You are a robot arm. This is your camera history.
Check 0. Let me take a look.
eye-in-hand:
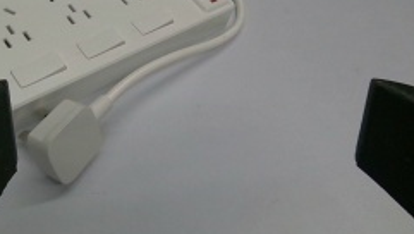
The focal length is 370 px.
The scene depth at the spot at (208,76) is 28.1 cm.
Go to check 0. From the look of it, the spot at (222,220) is 22.6 cm from the camera.
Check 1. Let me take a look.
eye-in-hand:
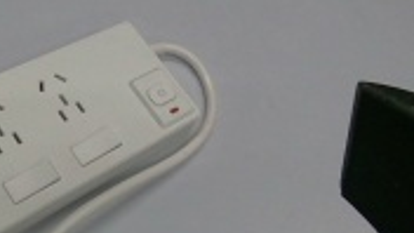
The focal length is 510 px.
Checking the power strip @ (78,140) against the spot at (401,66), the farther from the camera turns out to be the spot at (401,66).
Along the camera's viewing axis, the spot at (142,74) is 33.3 cm out.
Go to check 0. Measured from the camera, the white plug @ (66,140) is 18.5 cm away.
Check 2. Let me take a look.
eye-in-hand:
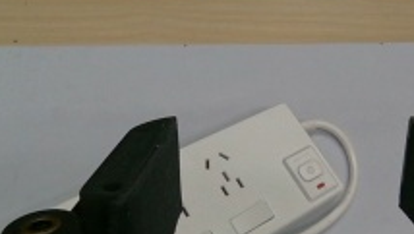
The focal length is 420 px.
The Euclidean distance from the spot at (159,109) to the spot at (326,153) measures 14.2 cm.
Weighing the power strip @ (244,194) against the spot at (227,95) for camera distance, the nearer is the power strip @ (244,194).
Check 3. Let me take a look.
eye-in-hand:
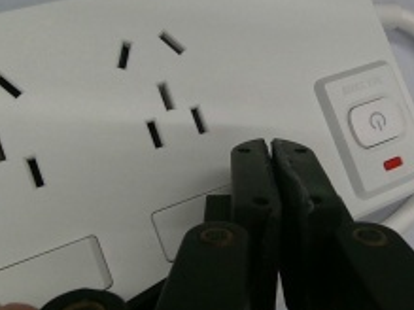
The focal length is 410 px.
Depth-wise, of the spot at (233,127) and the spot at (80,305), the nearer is the spot at (80,305).
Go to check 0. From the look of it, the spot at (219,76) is 28.4 cm from the camera.
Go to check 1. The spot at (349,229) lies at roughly 36.3 cm from the camera.
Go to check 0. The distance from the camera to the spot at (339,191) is 26.6 cm.
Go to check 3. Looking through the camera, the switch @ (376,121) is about 12.1 cm away.
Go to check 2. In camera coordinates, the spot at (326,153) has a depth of 34.3 cm.
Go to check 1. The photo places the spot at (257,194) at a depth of 35.0 cm.
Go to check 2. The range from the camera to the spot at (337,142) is 35.0 cm.
